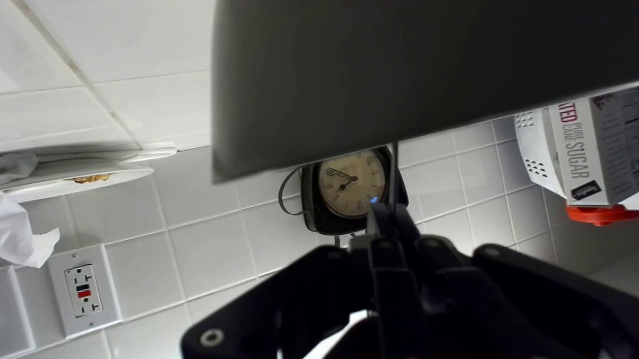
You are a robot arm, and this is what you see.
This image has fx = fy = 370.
What depth would a depth sensor at the camera report for point column 40, row 79? Answer in centimeters. Round it. Answer: 18
Estimate the distance between the camera and point column 467, row 223. Answer in centimeters. Round it. Answer: 73
Please tell me the depth of point column 86, row 223 as seen from the camera. Answer in centimeters. Round it. Answer: 51
Checking: how far is point column 116, row 269 from my camera right now? Answer in centimeters. Round it. Answer: 52
